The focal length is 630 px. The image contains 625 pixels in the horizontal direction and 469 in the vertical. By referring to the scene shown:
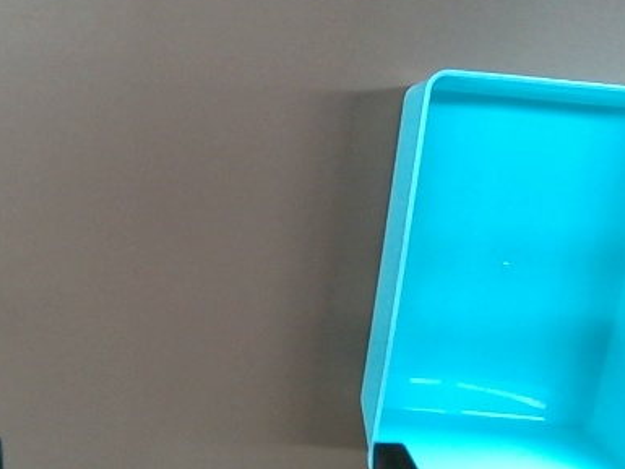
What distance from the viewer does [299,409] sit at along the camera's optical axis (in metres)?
0.60

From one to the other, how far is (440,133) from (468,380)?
234 mm

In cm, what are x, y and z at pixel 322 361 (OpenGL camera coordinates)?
(0.8, -11.8, -59.4)

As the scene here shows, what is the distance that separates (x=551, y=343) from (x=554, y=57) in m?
0.26

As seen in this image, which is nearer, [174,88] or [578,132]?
[174,88]

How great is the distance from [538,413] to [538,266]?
0.15m

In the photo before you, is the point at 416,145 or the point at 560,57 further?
the point at 560,57

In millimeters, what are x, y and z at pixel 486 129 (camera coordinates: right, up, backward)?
(147, 91, -559)

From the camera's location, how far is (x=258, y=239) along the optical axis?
0.56 m

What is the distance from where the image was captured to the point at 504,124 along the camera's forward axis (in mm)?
560

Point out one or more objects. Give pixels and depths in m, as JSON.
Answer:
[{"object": "bin", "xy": [390, 288], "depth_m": 0.518}]

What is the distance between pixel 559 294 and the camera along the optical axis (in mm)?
602

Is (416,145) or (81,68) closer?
(416,145)

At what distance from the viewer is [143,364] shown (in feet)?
1.90

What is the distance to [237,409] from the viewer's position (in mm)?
597

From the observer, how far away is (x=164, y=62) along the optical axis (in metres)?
0.52

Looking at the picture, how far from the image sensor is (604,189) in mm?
583

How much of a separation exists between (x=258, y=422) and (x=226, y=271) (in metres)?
0.15
